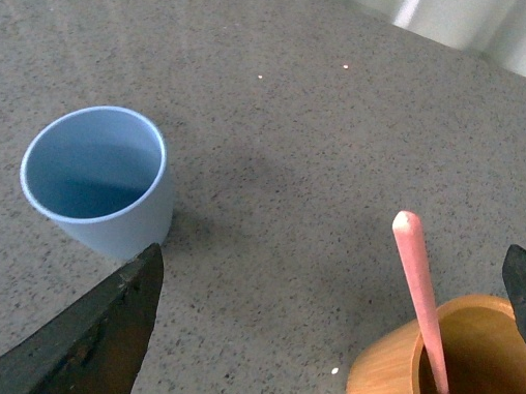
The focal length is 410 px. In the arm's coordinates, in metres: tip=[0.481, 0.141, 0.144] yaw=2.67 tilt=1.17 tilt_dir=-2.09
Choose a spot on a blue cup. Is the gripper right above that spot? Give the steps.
Blue cup: pixel (94, 173)
Going straight down, the gripper lands at: (267, 390)
Offset right in the picture ≈ -0.128 m
Offset up in the picture ≈ 0.120 m
Picture right, in the arm's axes = (cos(yaw), sin(yaw)) = (cos(2.67), sin(2.67)) = (-0.891, 0.454)
Picture up, in the arm's axes = (-sin(yaw), cos(yaw)) = (-0.454, -0.891)
Move = offset right × picture right + offset up × picture up = -0.128 × (-0.891, 0.454) + 0.120 × (-0.454, -0.891) = (0.060, -0.165) m
Goal = tip + move = (0.481, 0.141) + (0.060, -0.165) = (0.541, -0.024) m
Distance to move = √(0.060² + (-0.165)²) = 0.176 m
Lined up (within 0.02 m)? 0.176 ≥ 0.02, so no
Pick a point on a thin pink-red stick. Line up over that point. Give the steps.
Thin pink-red stick: pixel (407, 225)
Going straight down, the gripper lands at: (267, 390)
Offset right in the picture ≈ 0.030 m
Offset up in the picture ≈ 0.019 m
Picture right, in the arm's axes = (cos(yaw), sin(yaw)) = (cos(2.67), sin(2.67)) = (-0.891, 0.454)
Picture up, in the arm's axes = (-sin(yaw), cos(yaw)) = (-0.454, -0.891)
Move = offset right × picture right + offset up × picture up = 0.030 × (-0.891, 0.454) + 0.019 × (-0.454, -0.891) = (-0.035, -0.003) m
Goal = tip + move = (0.481, 0.141) + (-0.035, -0.003) = (0.446, 0.138) m
Distance to move = √((-0.035)² + (-0.003)²) = 0.035 m
Lined up before moving (within 0.02 m)? 0.035 ≥ 0.02, so no
